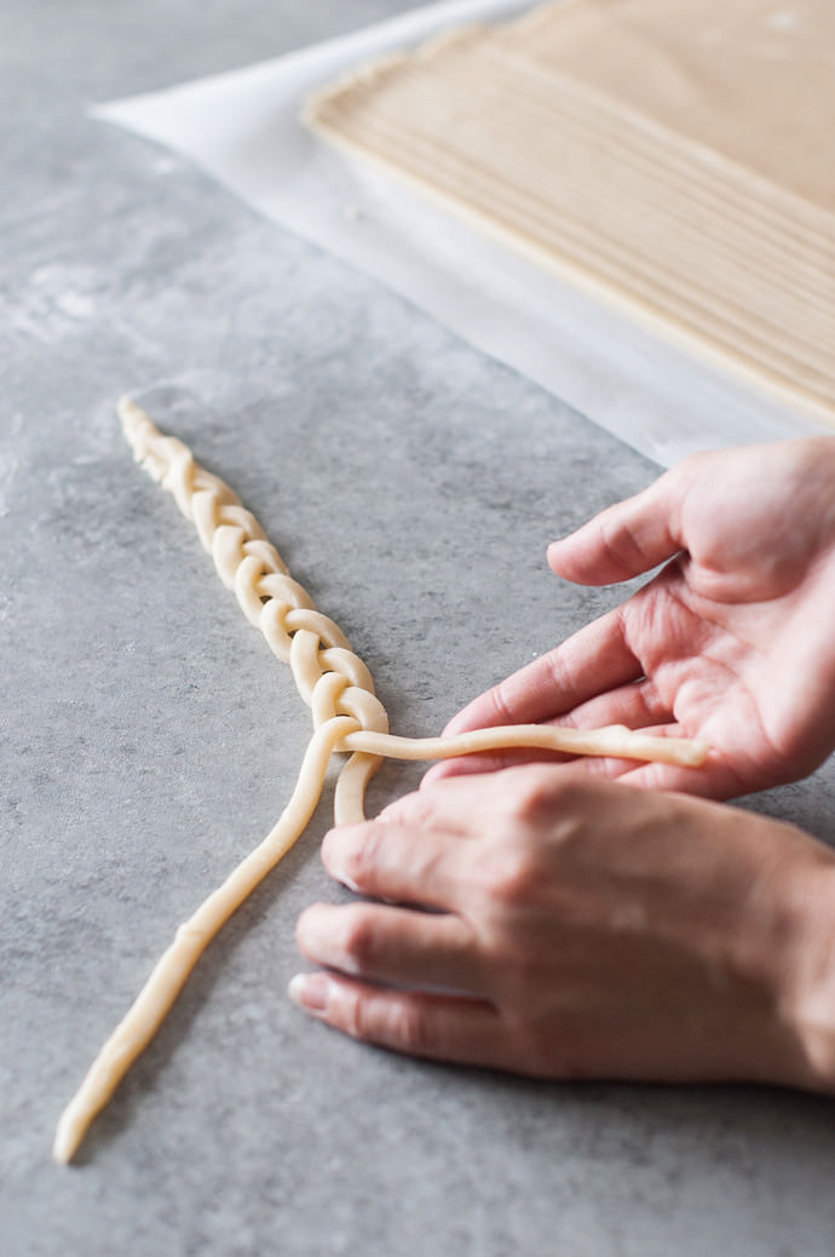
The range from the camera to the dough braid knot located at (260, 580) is 513 mm.
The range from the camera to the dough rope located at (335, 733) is 463 mm.
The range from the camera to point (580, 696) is 463 mm.
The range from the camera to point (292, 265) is 656 mm.
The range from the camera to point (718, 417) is 572 mm.
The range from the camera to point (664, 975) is 385 mm.
